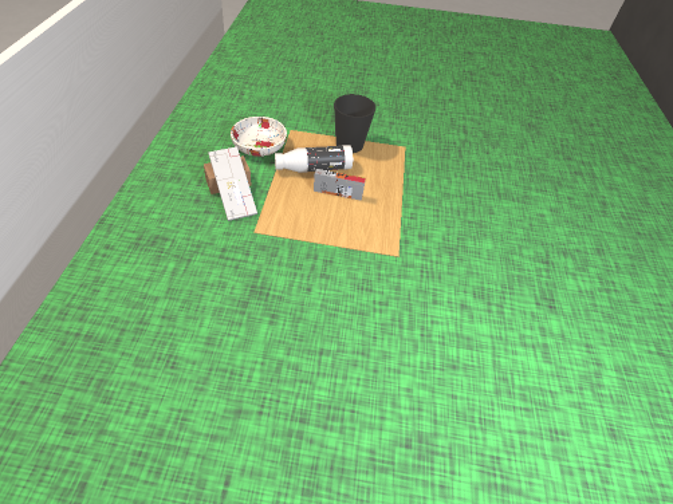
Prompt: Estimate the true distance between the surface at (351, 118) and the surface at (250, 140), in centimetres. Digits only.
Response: 22

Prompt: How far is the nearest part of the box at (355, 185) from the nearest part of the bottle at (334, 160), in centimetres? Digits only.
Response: 3

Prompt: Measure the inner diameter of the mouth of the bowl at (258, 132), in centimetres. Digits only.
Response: 10

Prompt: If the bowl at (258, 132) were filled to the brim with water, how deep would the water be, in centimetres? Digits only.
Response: 3

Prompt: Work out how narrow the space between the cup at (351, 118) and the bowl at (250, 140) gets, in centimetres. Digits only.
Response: 10

